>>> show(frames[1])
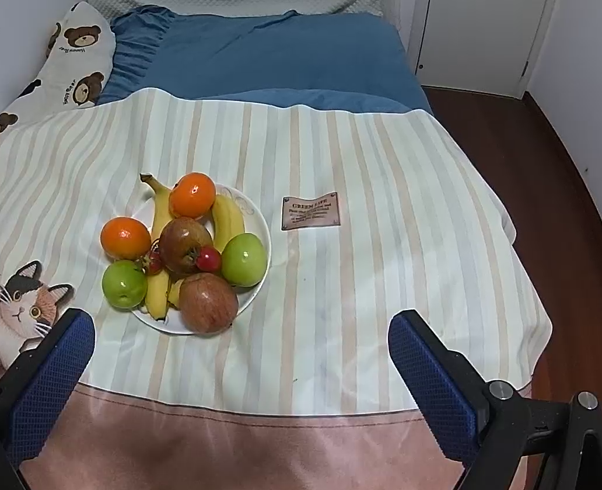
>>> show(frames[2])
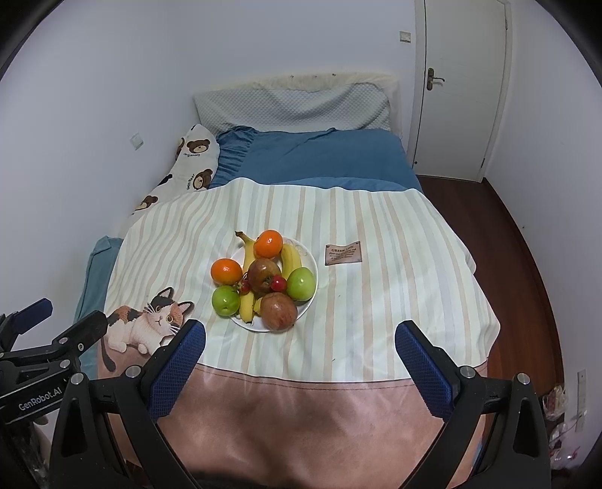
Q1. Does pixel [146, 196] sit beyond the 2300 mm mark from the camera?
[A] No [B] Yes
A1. [A]

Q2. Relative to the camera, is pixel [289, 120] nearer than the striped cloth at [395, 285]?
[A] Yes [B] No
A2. [B]

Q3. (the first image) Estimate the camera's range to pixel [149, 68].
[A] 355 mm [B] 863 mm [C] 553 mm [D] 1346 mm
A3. [D]

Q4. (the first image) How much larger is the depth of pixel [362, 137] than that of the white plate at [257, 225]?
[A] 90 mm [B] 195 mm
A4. [A]

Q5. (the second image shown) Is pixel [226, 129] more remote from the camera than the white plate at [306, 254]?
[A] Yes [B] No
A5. [A]

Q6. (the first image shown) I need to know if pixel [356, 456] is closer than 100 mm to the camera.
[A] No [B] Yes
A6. [A]

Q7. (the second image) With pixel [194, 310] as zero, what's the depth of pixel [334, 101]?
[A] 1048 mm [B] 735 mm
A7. [A]

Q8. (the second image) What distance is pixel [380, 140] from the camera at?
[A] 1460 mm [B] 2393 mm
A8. [A]

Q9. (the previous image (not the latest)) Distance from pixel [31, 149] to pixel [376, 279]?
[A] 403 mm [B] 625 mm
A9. [B]

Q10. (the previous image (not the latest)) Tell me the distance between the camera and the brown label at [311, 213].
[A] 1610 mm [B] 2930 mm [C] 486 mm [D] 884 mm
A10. [C]

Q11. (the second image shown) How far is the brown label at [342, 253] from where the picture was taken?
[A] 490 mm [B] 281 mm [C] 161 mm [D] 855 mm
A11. [A]

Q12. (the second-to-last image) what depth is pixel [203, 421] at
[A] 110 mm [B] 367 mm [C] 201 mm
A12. [B]

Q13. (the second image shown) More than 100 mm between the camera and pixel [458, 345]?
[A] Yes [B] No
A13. [A]

